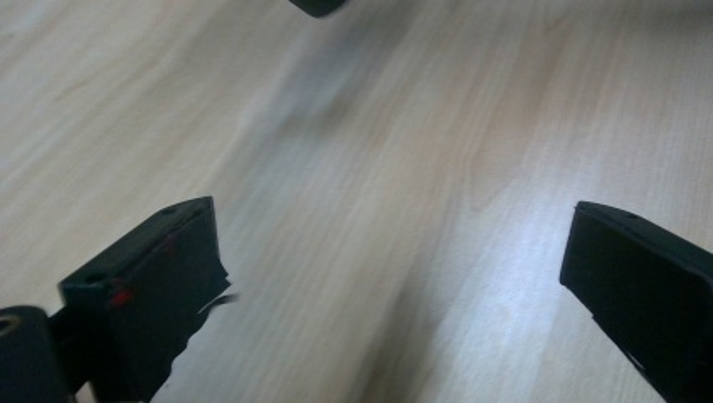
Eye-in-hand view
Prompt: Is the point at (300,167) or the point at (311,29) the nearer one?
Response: the point at (300,167)

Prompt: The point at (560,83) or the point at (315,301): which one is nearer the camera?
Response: the point at (315,301)

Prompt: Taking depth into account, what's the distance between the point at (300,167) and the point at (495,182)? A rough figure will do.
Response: around 97 millimeters

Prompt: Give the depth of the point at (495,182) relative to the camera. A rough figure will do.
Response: around 180 millimeters

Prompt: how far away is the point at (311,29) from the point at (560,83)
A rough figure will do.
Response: around 146 millimeters

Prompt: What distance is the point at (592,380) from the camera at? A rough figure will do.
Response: around 147 millimeters

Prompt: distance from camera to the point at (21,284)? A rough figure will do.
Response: around 160 millimeters

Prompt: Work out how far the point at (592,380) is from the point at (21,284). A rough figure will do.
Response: around 246 millimeters

